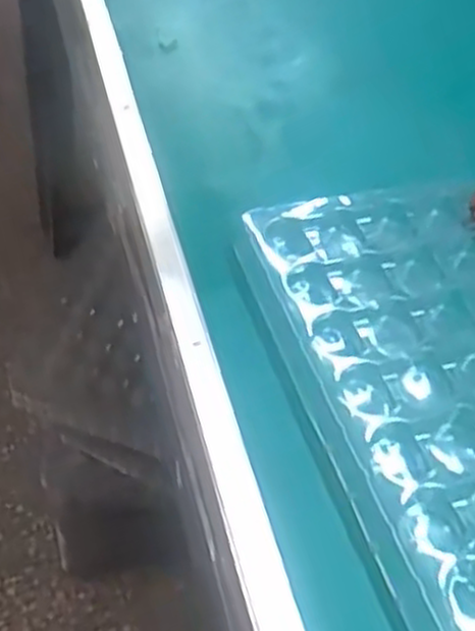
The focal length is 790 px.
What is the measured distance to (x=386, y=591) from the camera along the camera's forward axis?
0.35 metres

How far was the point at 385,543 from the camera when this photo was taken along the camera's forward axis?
35.9 centimetres

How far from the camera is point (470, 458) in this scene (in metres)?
0.39

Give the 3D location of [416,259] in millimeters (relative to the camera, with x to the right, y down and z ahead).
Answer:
(102, -33, 461)

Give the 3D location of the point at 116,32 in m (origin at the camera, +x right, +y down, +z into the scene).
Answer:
(-0.091, -0.214, 0.579)

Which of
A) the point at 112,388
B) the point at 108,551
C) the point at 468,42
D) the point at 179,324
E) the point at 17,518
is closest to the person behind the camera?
the point at 179,324

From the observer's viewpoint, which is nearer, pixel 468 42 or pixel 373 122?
pixel 373 122

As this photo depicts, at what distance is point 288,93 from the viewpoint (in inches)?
22.07

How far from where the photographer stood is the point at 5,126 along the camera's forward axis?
5.084 ft

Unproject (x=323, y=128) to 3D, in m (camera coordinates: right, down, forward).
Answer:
(0.058, -0.128, 0.535)

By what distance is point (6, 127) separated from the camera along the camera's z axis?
1.55m

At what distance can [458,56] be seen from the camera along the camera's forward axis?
0.63m

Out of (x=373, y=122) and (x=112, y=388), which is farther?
(x=112, y=388)

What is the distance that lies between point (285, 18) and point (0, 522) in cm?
76.2

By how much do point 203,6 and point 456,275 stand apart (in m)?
0.32

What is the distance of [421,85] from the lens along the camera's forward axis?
1.924ft

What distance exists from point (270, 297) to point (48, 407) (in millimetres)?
481

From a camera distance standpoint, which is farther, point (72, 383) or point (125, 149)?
point (72, 383)

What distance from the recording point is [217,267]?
448 mm

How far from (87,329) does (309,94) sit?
40.5 cm

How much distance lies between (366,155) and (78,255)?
902mm

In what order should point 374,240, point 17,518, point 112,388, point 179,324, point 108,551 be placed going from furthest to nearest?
point 17,518 > point 108,551 > point 112,388 > point 374,240 > point 179,324

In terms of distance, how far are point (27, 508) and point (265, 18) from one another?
2.423 feet
